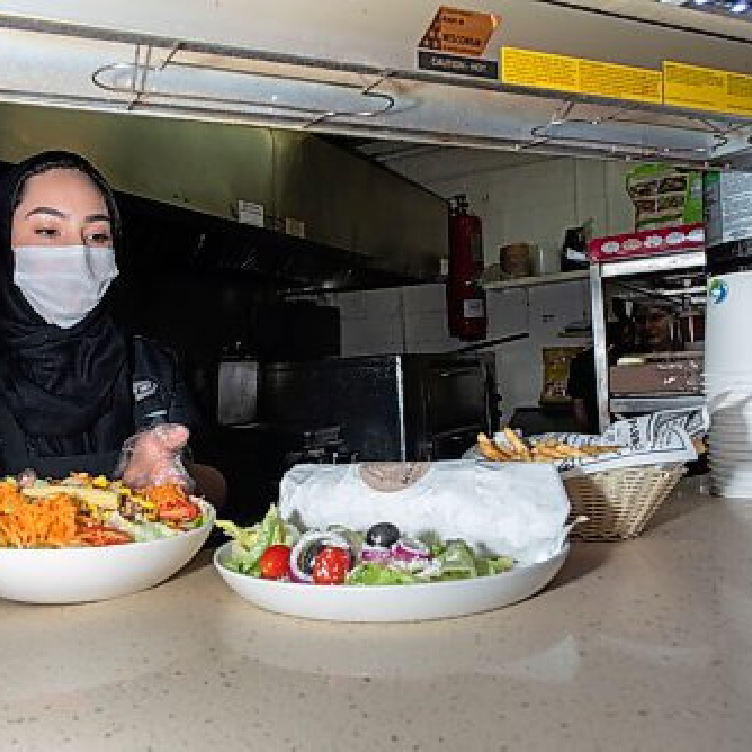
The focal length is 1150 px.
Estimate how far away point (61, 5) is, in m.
1.140
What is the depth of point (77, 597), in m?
1.075
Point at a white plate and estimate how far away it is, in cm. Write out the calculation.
Location: (390, 595)
Edges: (242, 595), (552, 577)
Span in pixels = √((552 - 242)² + (595 - 577)²) = 311 px
Actual span ≈ 27.0 cm
Distance from the camera = focal length · actual span / span in pixels = 1150 · 27.0 / 311 = 99.8 cm
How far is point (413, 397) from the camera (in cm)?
273.8
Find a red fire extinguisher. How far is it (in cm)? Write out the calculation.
Location: (464, 275)
Edges: (462, 197), (467, 338)
Span in pixels = √((467 - 462)² + (338 - 197)²) = 141 px
Actual span ≈ 51.6 cm
Distance from the camera = focal length · actual span / span in pixels = 1150 · 51.6 / 141 = 420.9 cm
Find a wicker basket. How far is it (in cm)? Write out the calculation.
Location: (620, 500)
Edges: (573, 518), (683, 476)
Span in pixels = √((683 - 573)² + (518 - 476)²) = 118 px
Actual span ≈ 12.7 cm
Distance from the camera = focal length · actual span / span in pixels = 1150 · 12.7 / 118 = 123.8 cm
